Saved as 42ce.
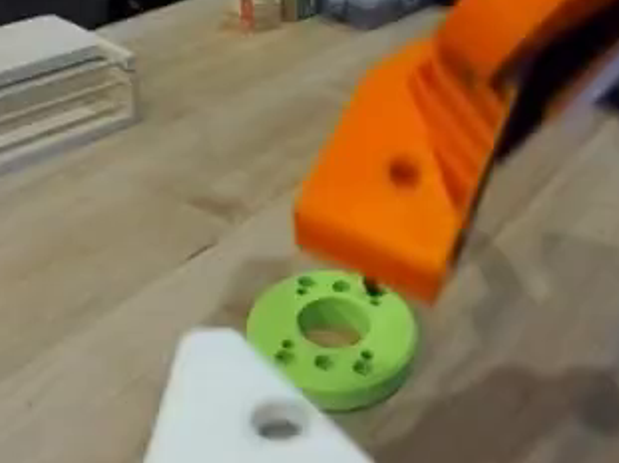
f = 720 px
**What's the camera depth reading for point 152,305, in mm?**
413

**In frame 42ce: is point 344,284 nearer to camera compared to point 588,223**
yes

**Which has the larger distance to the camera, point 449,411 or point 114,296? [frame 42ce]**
point 114,296

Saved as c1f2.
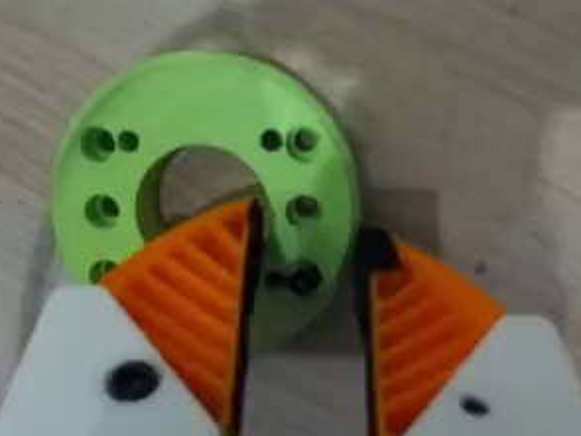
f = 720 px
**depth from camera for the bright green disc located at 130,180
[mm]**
195

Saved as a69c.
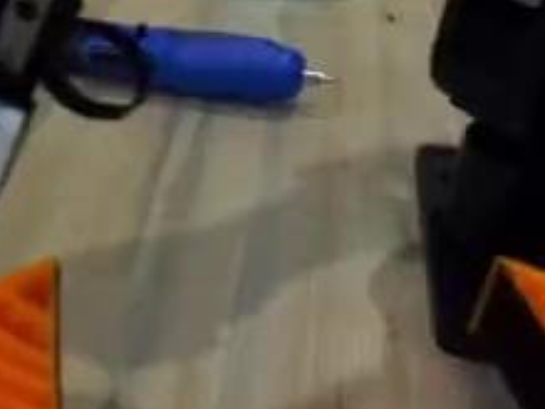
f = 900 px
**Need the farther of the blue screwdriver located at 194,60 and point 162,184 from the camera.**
blue screwdriver located at 194,60

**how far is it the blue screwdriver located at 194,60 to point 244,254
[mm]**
187

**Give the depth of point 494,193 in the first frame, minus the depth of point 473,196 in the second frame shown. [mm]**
298

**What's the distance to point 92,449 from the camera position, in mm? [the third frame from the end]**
335

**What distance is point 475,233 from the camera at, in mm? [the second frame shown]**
217

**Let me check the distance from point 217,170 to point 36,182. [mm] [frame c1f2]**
57

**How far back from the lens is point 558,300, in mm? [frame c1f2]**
220

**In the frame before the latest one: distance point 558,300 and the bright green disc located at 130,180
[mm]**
132

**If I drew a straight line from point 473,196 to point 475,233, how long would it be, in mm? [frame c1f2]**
12

